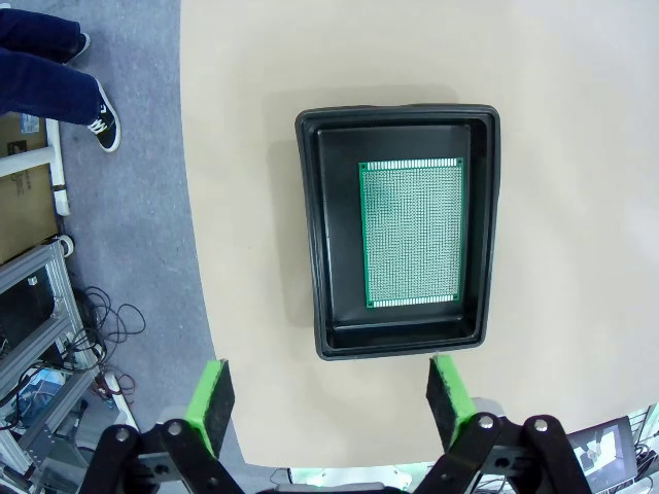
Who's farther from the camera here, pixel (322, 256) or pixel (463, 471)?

My answer is pixel (322, 256).

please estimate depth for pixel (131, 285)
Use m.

The camera is 1.276 meters from pixel (131, 285).

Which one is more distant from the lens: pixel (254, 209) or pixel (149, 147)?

My answer is pixel (149, 147).

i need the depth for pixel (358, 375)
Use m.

Close to 0.332 meters.

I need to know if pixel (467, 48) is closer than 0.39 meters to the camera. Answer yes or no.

yes

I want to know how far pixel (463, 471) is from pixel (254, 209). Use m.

0.238 meters

